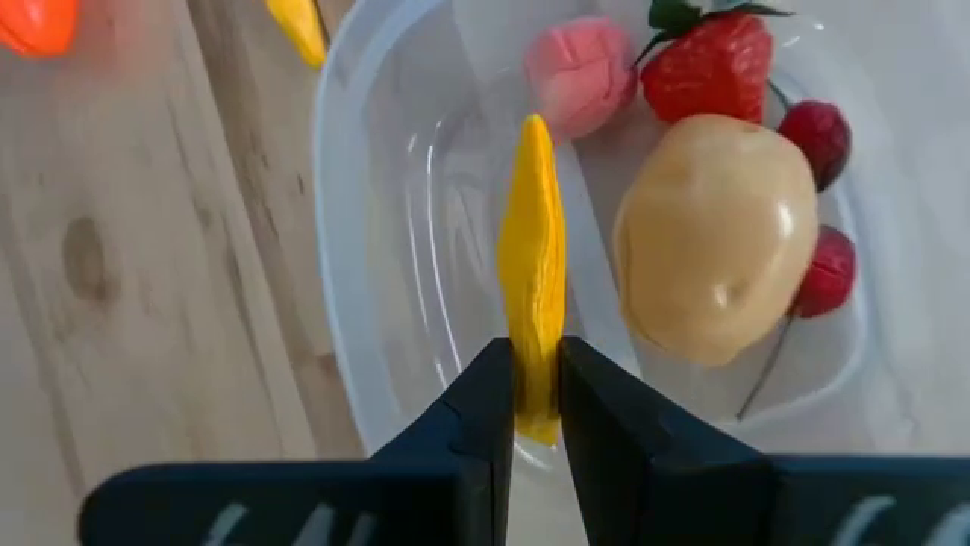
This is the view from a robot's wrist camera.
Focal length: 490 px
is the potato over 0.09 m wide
No.
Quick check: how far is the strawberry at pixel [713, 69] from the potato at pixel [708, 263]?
0.048 m.
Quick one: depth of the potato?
0.104 m.
